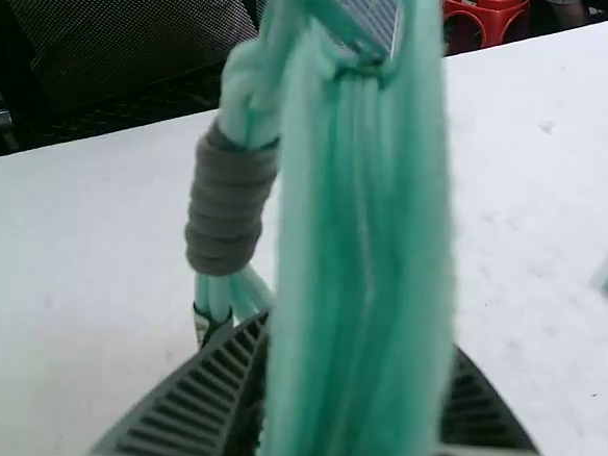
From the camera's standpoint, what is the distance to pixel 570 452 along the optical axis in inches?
7.71

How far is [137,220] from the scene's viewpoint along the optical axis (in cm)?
31.9

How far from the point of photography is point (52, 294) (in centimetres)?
28.0

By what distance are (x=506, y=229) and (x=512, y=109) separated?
0.143m

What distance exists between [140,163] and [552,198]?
29.6 cm

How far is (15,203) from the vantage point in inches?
13.49

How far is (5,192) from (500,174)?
35.9cm

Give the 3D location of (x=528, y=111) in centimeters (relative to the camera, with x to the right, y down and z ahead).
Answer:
(18.3, -9.4, 38.2)

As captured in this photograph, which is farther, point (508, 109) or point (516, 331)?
point (508, 109)

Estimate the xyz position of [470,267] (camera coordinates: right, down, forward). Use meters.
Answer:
(0.095, 0.022, 0.270)

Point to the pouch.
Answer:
(364, 235)

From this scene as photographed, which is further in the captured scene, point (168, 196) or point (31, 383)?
point (168, 196)

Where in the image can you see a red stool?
(488, 4)

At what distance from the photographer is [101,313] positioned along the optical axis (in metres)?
0.265

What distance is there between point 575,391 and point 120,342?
0.735ft

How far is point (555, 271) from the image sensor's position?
26.5cm

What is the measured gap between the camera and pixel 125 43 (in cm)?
53.7

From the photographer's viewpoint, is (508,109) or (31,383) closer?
(31,383)

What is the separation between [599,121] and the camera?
36.4cm
